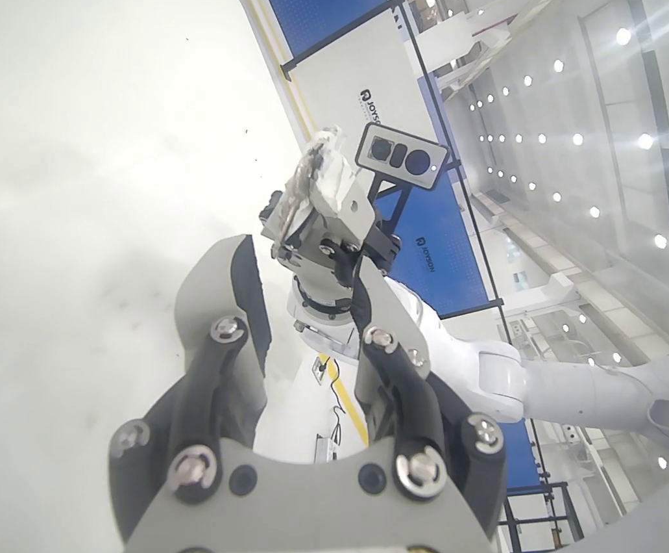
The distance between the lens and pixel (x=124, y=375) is 19.9 centimeters.
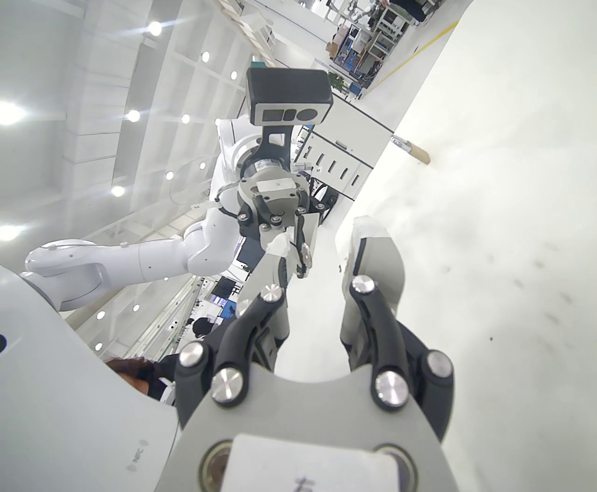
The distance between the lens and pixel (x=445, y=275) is 20.1 centimeters.
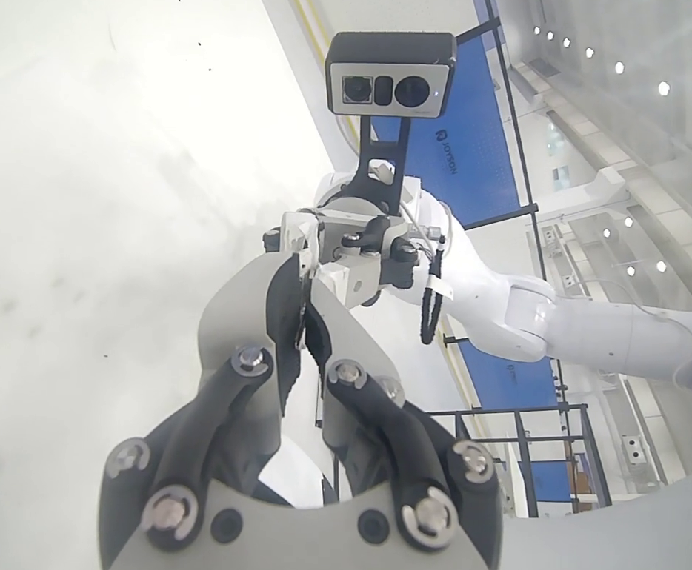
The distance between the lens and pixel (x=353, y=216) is 22.3 centimeters.
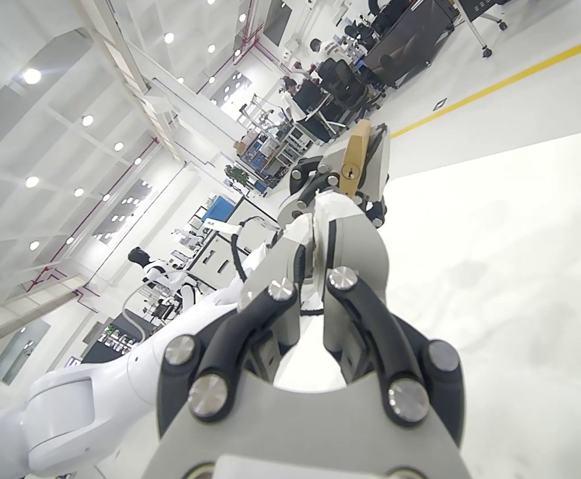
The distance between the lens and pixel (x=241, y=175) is 563.8 centimeters.
